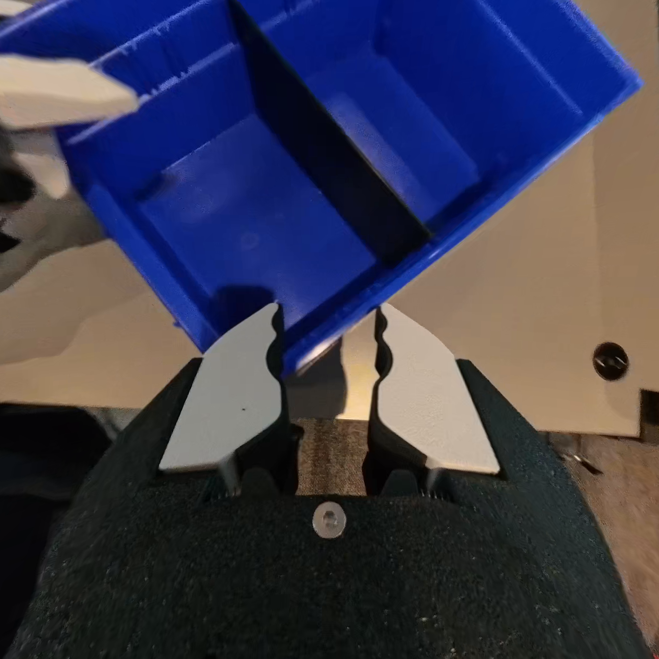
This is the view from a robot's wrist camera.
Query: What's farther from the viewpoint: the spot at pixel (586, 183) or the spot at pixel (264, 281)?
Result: spot at pixel (586, 183)
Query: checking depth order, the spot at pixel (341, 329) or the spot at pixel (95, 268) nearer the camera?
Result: spot at pixel (341, 329)
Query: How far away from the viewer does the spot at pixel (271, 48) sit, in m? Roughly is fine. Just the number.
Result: 0.17
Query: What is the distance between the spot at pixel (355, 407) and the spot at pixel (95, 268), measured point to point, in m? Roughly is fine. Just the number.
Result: 0.24
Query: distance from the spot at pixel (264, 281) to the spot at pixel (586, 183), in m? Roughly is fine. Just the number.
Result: 0.32
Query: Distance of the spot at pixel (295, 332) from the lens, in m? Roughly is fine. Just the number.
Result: 0.22
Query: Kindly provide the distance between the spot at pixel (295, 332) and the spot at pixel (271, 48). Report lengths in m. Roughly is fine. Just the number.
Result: 0.18
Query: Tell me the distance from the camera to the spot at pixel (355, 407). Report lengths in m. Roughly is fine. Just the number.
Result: 0.23
